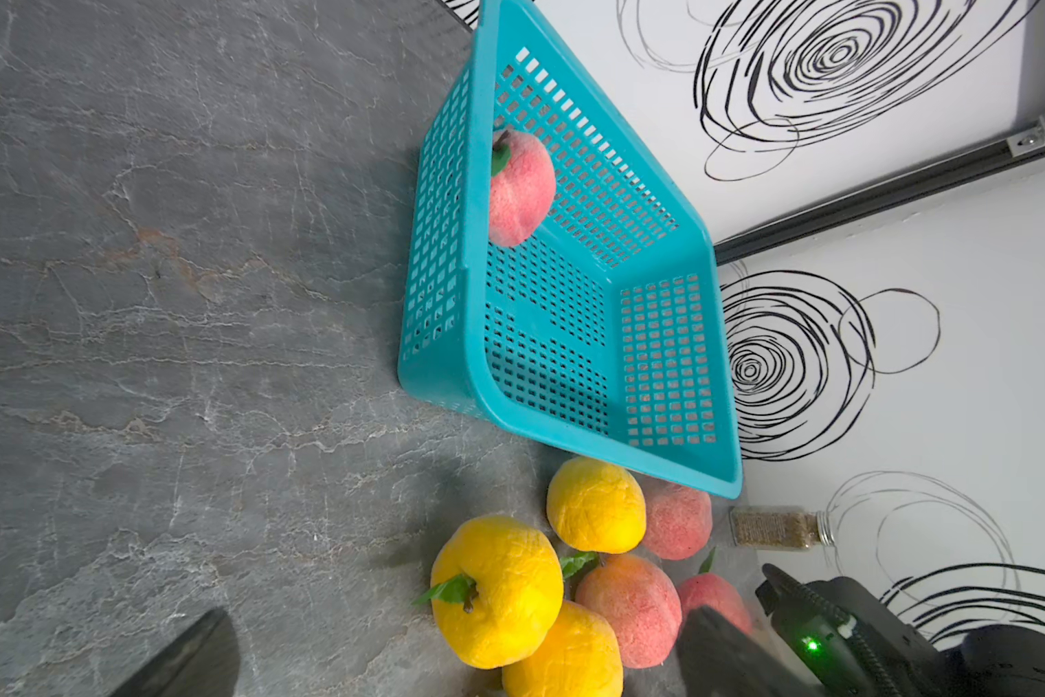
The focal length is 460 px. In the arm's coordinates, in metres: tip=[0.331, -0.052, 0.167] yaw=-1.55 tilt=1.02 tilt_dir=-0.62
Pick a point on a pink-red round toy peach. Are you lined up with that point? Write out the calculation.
Pink-red round toy peach: at (628, 592)
Going straight down, the gripper lands at: (204, 565)
Gap right in the picture ≈ 0.284 m
Gap up in the picture ≈ -0.034 m
Picture right, in the arm's axes = (cos(yaw), sin(yaw)) = (cos(-1.55), sin(-1.55)) = (0.021, -1.000)
Picture up, in the arm's axes = (-sin(yaw), cos(yaw)) = (1.000, 0.021)
Move = gap right · picture right + gap up · picture up = 0.284 · (0.021, -1.000) + (-0.034) · (1.000, 0.021) = (-0.028, -0.285) m
New position = tip + move = (0.331, -0.052) + (-0.028, -0.285) = (0.303, -0.337) m
Distance to move = √((-0.028)² + (-0.285)²) = 0.286 m
Lined up (within 0.02 m)? 0.286 ≥ 0.02, so no
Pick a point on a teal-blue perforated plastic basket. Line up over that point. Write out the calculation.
Teal-blue perforated plastic basket: at (564, 337)
Going straight down, the gripper lands at: (204, 565)
Gap right in the picture ≈ 0.292 m
Gap up in the picture ≈ 0.171 m
Picture right, in the arm's axes = (cos(yaw), sin(yaw)) = (cos(-1.55), sin(-1.55)) = (0.021, -1.000)
Picture up, in the arm's axes = (-sin(yaw), cos(yaw)) = (1.000, 0.021)
Move = gap right · picture right + gap up · picture up = 0.292 · (0.021, -1.000) + 0.171 · (1.000, 0.021) = (0.177, -0.288) m
New position = tip + move = (0.331, -0.052) + (0.177, -0.288) = (0.508, -0.340) m
Distance to move = √(0.177² + (-0.288)²) = 0.338 m
Lined up to begin with (within 0.02 m)? 0.338 ≥ 0.02, so no
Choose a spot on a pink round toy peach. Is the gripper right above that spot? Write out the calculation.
Pink round toy peach: at (523, 187)
Going straight down, the gripper lands at: (204, 565)
Gap right in the picture ≈ 0.156 m
Gap up in the picture ≈ 0.227 m
Picture right, in the arm's axes = (cos(yaw), sin(yaw)) = (cos(-1.55), sin(-1.55)) = (0.021, -1.000)
Picture up, in the arm's axes = (-sin(yaw), cos(yaw)) = (1.000, 0.021)
Move = gap right · picture right + gap up · picture up = 0.156 · (0.021, -1.000) + 0.227 · (1.000, 0.021) = (0.230, -0.151) m
New position = tip + move = (0.331, -0.052) + (0.230, -0.151) = (0.561, -0.203) m
Distance to move = √(0.230² + (-0.151)²) = 0.275 m
Lined up (within 0.02 m)? 0.275 ≥ 0.02, so no
